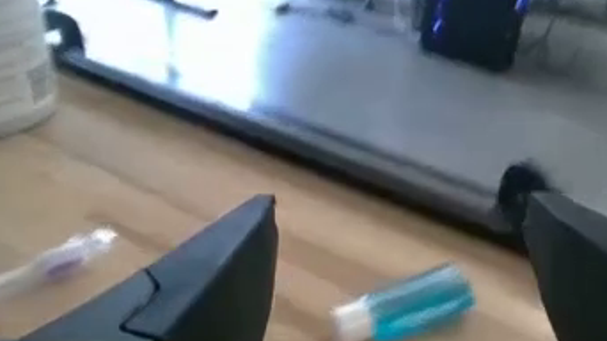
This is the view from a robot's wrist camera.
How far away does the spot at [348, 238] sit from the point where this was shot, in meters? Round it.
around 0.42 meters
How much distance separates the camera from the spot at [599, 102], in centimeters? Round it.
around 270 centimeters
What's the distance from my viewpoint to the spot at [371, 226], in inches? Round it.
around 17 inches
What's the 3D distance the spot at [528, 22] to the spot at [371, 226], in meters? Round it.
around 3.10 meters
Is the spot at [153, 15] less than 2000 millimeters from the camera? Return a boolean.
false
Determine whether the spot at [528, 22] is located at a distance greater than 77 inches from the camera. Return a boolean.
true
